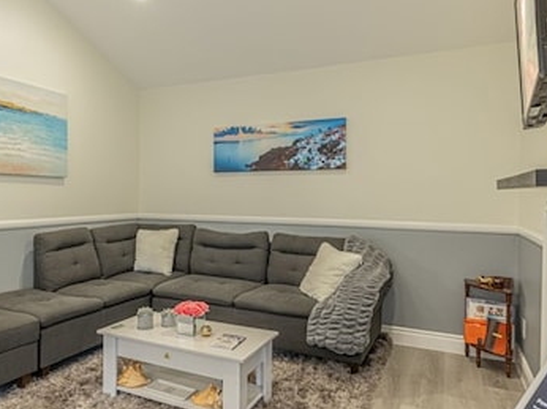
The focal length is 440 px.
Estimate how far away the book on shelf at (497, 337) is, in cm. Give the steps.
Edges: (496, 321), (496, 355)
True size ≈ 23.3 cm
Size in the image = 355 - 321 = 34 px
Distance = focal length · true size / size in the image = 440 · 23.3 / 34 = 301.5 cm
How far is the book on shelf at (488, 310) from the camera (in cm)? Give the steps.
Edges: (465, 307), (506, 311)
True size ≈ 29.3 cm
Size in the image = √((506 - 465)² + (311 - 307)²) = 41 px
Distance = focal length · true size / size in the image = 440 · 29.3 / 41 = 314.4 cm
